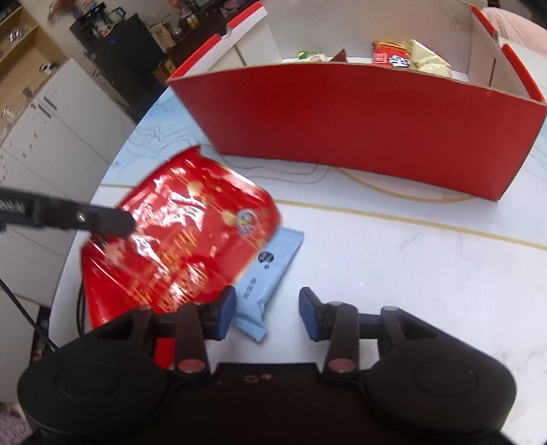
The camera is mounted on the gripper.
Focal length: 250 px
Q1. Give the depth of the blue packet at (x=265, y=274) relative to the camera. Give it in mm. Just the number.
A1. 174

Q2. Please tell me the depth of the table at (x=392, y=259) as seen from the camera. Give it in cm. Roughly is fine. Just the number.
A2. 17

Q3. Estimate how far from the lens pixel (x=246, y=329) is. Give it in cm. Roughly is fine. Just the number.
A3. 16

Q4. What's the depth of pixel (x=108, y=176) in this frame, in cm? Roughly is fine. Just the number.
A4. 35

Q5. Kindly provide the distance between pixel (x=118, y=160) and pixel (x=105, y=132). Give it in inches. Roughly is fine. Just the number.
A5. 70

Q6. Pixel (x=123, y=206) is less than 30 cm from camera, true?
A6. Yep.

